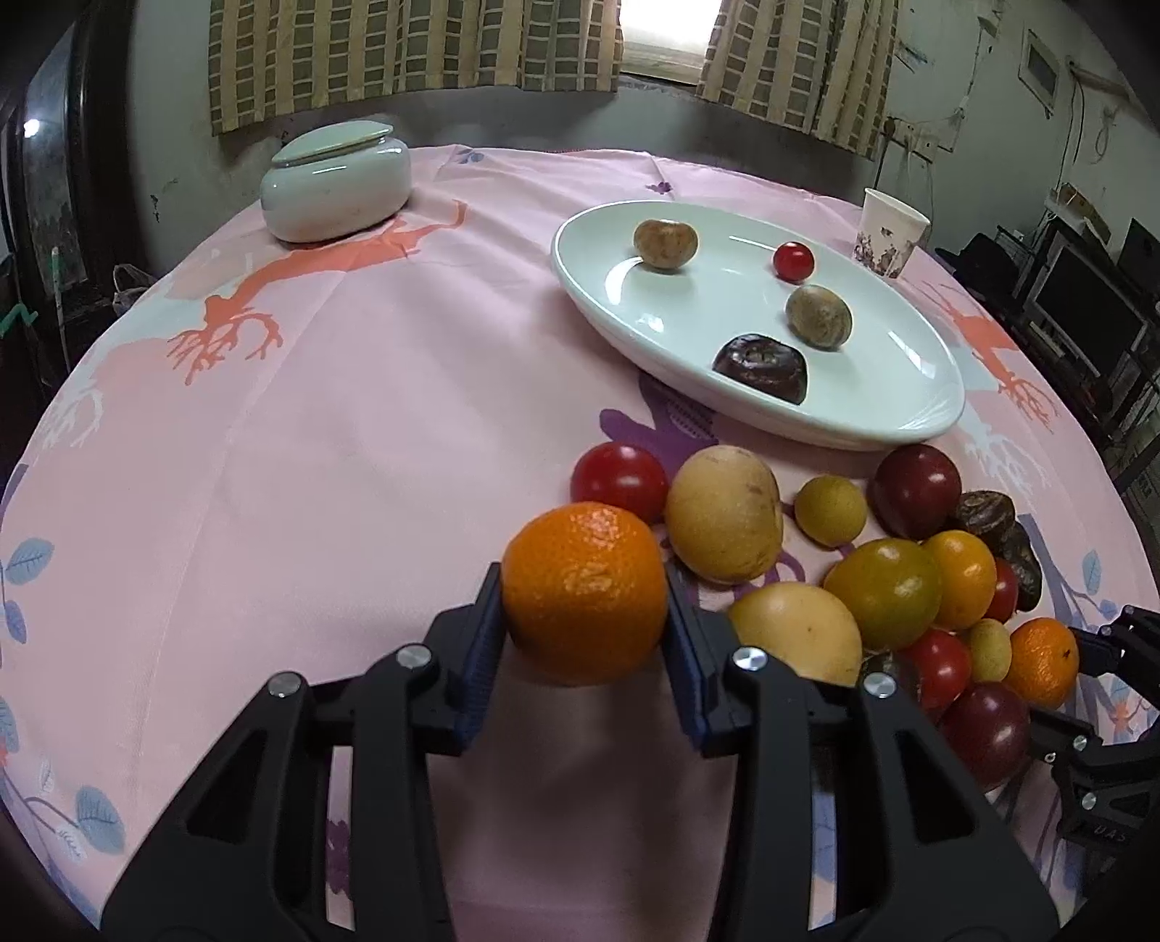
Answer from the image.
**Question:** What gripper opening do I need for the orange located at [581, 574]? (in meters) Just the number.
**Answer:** 0.036

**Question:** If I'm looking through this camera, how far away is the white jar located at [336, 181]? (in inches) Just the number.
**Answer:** 9.8

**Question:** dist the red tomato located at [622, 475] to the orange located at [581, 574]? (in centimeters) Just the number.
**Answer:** 4.8

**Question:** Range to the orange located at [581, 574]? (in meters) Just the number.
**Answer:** 0.090

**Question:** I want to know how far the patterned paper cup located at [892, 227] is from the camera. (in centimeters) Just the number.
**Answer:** 29.2

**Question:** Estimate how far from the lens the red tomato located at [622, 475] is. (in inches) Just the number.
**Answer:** 5.2

